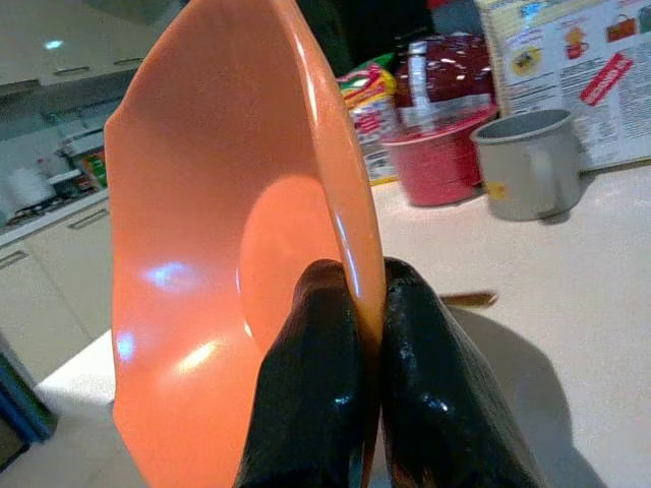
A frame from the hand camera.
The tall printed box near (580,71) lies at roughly 35.6 cm from the camera.
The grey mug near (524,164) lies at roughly 33.3 cm from the camera.
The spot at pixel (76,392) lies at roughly 35.6 cm from the camera.
